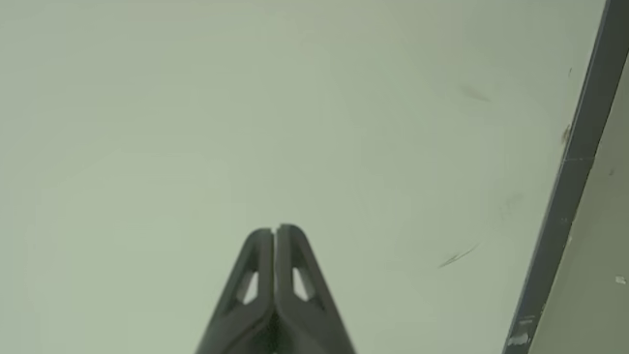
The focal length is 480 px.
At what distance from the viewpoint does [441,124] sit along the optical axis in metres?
0.624

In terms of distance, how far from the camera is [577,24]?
597 millimetres

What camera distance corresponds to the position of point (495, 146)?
0.664 metres

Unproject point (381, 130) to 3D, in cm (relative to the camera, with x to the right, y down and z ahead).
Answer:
(8.1, -5.6, 60.3)

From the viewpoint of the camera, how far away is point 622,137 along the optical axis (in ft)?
1.959

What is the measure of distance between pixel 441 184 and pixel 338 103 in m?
0.198

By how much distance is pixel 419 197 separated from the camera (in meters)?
0.660

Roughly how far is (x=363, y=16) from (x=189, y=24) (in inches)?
7.18

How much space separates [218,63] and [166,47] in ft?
0.180

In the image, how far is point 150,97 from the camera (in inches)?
19.35

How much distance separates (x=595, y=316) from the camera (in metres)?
0.656

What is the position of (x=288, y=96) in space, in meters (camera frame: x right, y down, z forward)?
(-0.029, -0.090, 0.546)

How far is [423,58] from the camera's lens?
0.572 m

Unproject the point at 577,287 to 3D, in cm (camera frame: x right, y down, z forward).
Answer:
(36.1, 15.4, 68.8)

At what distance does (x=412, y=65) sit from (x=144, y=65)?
0.297 metres

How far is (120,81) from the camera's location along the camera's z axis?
475 millimetres

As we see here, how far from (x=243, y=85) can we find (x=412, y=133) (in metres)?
0.224

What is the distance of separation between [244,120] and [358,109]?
13.7cm
